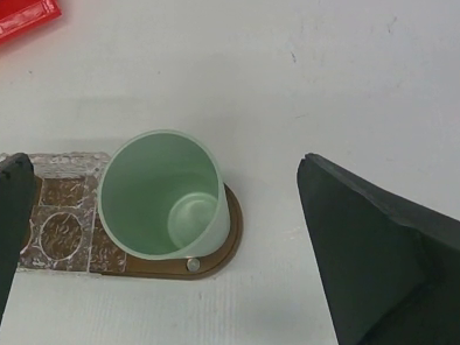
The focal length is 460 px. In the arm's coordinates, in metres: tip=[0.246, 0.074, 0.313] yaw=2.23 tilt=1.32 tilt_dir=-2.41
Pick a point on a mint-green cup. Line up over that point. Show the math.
Mint-green cup: at (162, 199)
Spot straight below the gripper: (254, 261)
Offset right in the image ≈ -0.071 m
Offset up in the image ≈ 0.047 m
Image right, in the arm's axes = (cos(yaw), sin(yaw)) = (cos(2.23), sin(2.23)) = (-0.612, 0.790)
Image up, in the arm's axes = (-sin(yaw), cos(yaw)) = (-0.790, -0.612)
Move = offset right · image right + offset up · image up = -0.071 · (-0.612, 0.790) + 0.047 · (-0.790, -0.612) = (0.006, -0.085) m
Goal = tip + move = (0.246, 0.074) + (0.006, -0.085) = (0.252, -0.011) m
Length of the move = √(0.006² + (-0.085)²) = 0.085 m
Lined up already (within 0.02 m)? 0.085 ≥ 0.02, so no
